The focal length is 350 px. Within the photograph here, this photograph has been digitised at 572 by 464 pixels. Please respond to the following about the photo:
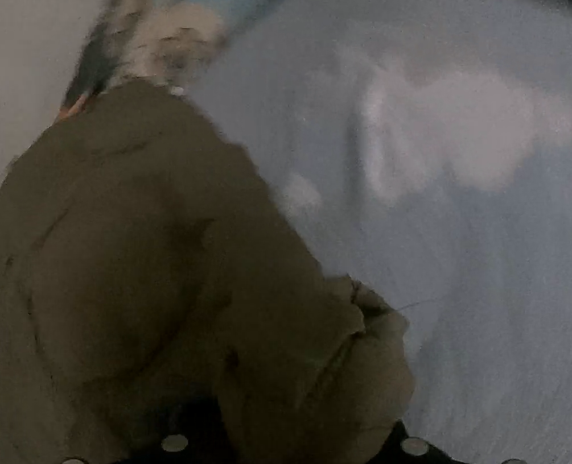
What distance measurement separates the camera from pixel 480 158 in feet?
0.524

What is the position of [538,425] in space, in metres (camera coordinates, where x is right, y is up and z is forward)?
(0.095, -0.067, 0.090)

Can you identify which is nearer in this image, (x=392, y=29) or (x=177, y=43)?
(x=392, y=29)

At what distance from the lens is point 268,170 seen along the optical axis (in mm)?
267

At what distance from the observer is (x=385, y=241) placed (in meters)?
0.174

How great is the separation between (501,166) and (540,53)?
109 mm

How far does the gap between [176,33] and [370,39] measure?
296 millimetres

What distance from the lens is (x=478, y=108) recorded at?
17.4cm

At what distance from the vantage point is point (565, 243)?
0.377 feet

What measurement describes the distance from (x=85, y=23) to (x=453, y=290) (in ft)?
3.312

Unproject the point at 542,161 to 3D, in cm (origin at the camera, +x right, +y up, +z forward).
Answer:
(12.5, 4.1, 13.7)

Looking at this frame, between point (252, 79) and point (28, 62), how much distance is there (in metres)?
0.762

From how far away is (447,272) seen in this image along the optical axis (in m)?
0.146

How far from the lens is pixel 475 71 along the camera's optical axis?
0.619 ft

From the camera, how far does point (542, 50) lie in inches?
6.44

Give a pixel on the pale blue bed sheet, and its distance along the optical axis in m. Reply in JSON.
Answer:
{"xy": [551, 304], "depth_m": 0.109}

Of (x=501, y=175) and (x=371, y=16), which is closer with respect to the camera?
(x=501, y=175)

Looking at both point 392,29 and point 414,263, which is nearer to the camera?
point 414,263
